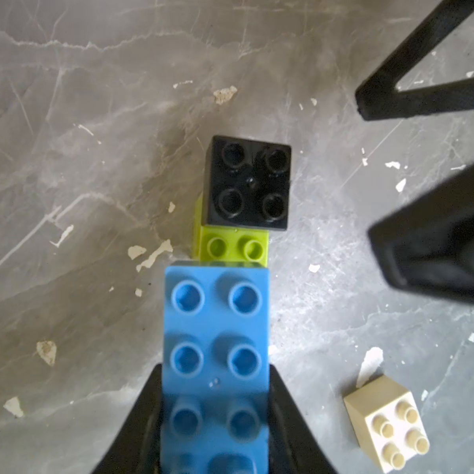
- Does a band rising from the image's bottom edge touch the blue brick at (216, 367) before it touches the black square?
(a) yes
(b) no
- (a)
- If you spun the picture half a turn, which of the black square or the blue brick at (216, 367) would sit higher in the frame?
(a) the blue brick
(b) the black square
- (a)
- Assuming identical actual sizes, which would cover fewer pixels: the black square or the blue brick at (216, 367)?
(a) the black square
(b) the blue brick
- (a)
